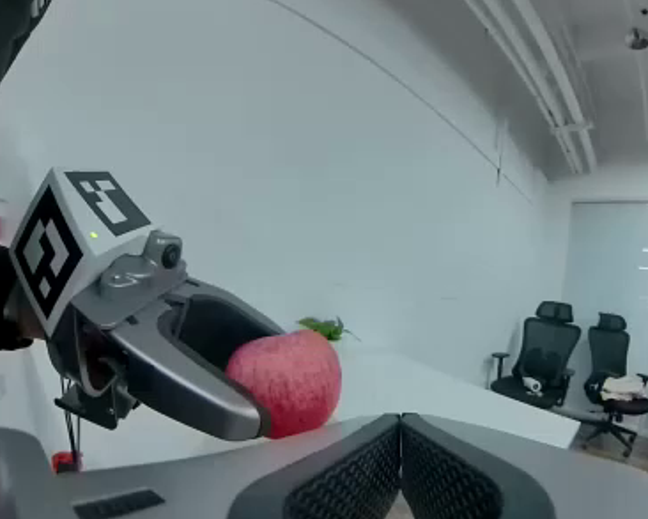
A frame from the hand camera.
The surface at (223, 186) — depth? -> About 0.93 m
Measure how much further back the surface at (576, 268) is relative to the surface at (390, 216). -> About 0.67 m
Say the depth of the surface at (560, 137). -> About 1.65 m
